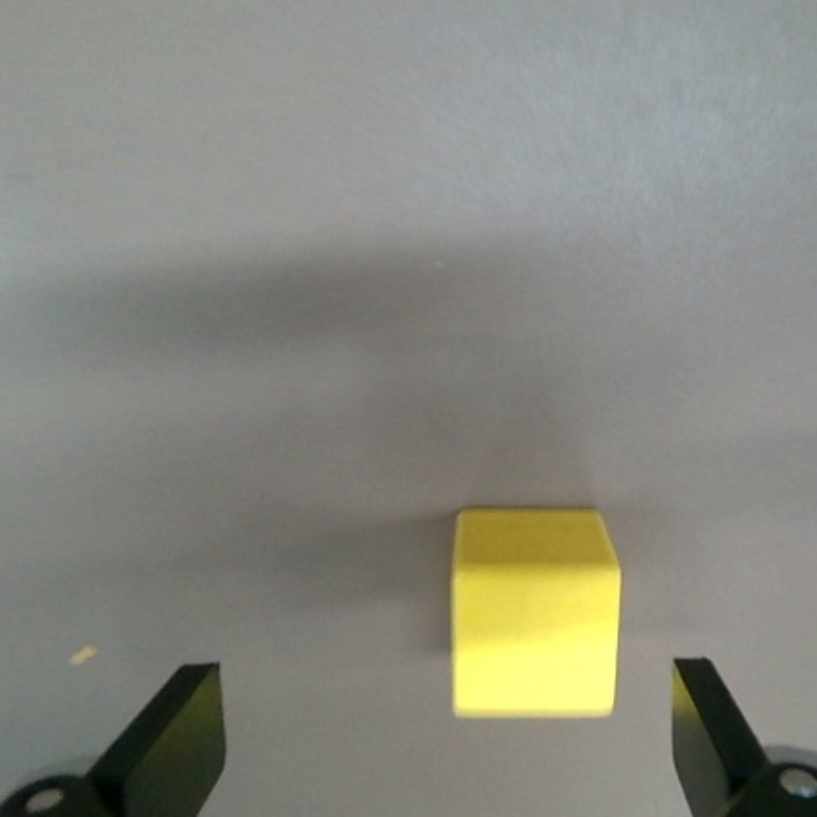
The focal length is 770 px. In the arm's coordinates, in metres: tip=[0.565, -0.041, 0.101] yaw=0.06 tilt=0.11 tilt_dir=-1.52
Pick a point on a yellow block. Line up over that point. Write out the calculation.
Yellow block: pixel (535, 591)
Spot straight below the gripper: (464, 495)
Error right in the picture ≈ 0.022 m
Error up in the picture ≈ -0.012 m
Picture right, in the arm's axes = (cos(yaw), sin(yaw)) = (cos(0.06), sin(0.06)) = (0.998, 0.060)
Picture up, in the arm's axes = (-sin(yaw), cos(yaw)) = (-0.060, 0.998)
Move = error right × picture right + error up × picture up = 0.022 × (0.998, 0.060) + (-0.012) × (-0.060, 0.998) = (0.023, -0.011) m
New position = tip + move = (0.565, -0.041) + (0.023, -0.011) = (0.588, -0.052) m
Length of the move = √(0.023² + (-0.011)²) = 0.025 m
Lined up to begin with (within 0.02 m)? 0.025 ≥ 0.02, so no
